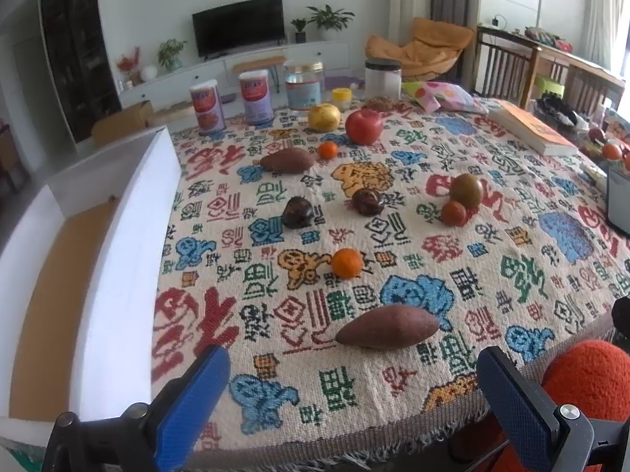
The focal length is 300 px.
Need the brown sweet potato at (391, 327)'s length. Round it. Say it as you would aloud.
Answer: three inches
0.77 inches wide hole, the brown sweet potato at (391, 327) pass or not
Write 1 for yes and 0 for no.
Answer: 0
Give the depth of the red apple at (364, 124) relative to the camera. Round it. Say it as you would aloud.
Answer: nineteen inches
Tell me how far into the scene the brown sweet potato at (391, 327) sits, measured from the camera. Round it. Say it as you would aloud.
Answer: nine inches
